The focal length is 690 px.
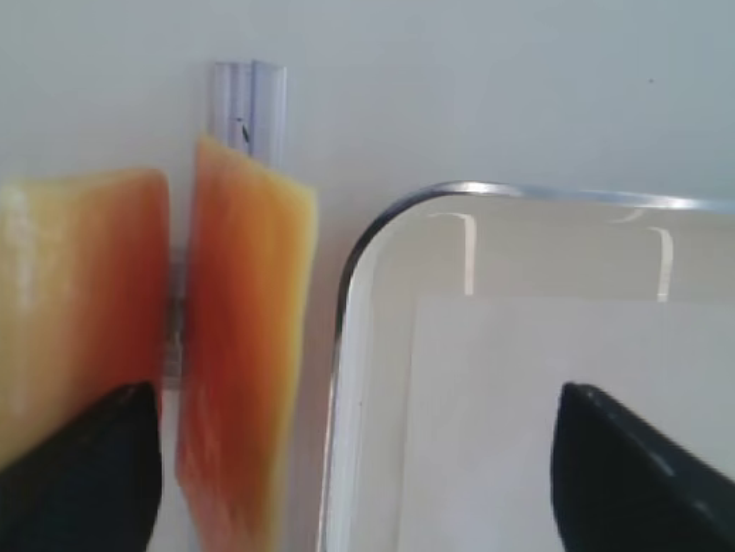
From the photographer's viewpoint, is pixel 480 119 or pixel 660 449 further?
pixel 480 119

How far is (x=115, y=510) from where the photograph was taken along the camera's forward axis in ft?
0.328

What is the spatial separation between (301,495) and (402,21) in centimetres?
13.6

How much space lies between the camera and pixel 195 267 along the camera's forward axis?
0.174 meters

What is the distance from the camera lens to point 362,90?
0.593 ft

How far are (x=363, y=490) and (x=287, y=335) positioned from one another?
0.392 ft

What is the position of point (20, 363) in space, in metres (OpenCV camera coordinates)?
(-0.045, 0.011, 0.090)

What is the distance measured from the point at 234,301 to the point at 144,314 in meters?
0.040

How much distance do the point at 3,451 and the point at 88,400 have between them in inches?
0.75

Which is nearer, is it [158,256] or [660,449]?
[660,449]

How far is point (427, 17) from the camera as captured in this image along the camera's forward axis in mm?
177

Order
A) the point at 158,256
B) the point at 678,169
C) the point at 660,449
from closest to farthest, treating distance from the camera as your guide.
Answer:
1. the point at 660,449
2. the point at 158,256
3. the point at 678,169

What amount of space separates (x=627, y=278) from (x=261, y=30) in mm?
121

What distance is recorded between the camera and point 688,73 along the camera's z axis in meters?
0.184

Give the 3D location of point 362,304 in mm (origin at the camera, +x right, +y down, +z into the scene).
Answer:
(-1, 8, 196)

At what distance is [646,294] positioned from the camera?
201mm

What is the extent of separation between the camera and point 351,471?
206 mm

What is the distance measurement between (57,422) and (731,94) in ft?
0.586

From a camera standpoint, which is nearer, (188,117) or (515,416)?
(188,117)

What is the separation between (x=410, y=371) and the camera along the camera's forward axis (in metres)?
0.202

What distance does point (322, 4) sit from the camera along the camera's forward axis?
0.175 m

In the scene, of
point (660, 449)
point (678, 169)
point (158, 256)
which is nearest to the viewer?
point (660, 449)

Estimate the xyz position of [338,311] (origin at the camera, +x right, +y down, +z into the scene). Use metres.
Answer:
(-0.008, 0.010, 0.195)
